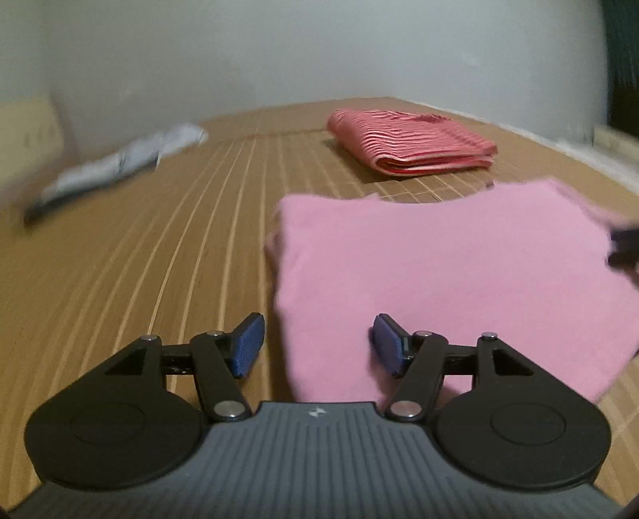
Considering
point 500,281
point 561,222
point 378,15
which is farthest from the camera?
point 378,15

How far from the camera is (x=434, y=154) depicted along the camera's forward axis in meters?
0.359

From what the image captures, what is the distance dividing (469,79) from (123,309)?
2.068 metres

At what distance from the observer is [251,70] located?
54.06 inches

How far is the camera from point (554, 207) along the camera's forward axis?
9.29 inches

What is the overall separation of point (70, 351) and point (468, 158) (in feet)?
1.643

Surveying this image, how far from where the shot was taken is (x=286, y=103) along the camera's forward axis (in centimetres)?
149.6

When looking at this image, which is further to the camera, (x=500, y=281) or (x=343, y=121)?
(x=343, y=121)

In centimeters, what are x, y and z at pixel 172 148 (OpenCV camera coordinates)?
(-38.6, -27.2, 69.1)

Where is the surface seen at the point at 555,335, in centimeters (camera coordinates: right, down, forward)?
(14.6, 5.2, 13.6)

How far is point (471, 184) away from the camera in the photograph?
1.102 feet

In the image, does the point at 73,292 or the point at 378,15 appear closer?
the point at 73,292

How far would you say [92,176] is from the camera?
595 mm

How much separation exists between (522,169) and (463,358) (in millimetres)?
429

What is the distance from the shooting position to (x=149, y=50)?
3.922ft

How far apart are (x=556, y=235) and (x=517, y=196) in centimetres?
8.0

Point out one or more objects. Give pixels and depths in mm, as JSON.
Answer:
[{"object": "bamboo mat", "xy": [160, 260], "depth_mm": 262}, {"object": "pink garment", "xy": [459, 272], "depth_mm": 185}, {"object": "folded red-and-white striped garment", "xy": [411, 142], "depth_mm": 385}, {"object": "crumpled pale blue garment", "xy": [120, 168], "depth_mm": 615}]

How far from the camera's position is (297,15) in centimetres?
123.4
